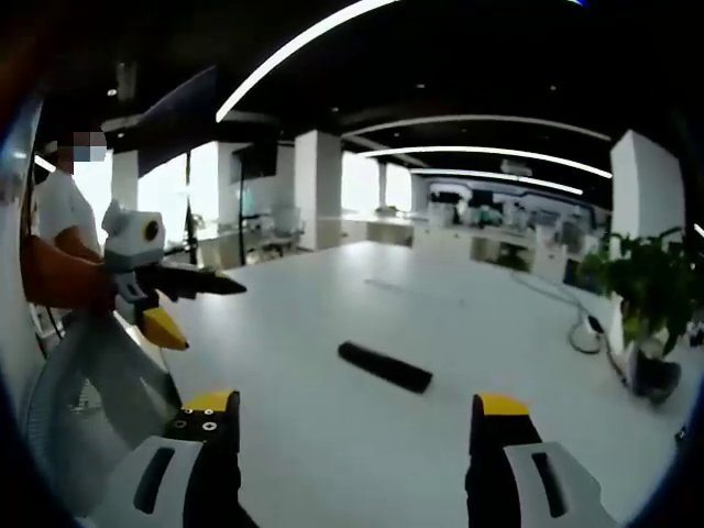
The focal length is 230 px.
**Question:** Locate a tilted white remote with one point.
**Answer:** not in frame

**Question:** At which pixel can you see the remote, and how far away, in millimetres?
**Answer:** column 385, row 366, 319 mm

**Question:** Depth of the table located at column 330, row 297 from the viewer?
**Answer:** 579 mm

